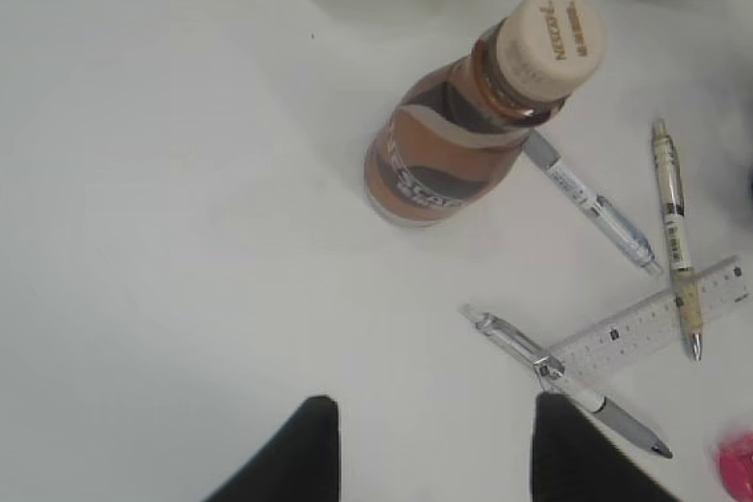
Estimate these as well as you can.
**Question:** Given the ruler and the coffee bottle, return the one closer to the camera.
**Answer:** coffee bottle

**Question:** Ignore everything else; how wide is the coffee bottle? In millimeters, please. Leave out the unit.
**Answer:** 43

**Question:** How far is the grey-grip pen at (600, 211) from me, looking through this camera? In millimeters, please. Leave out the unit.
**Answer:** 387

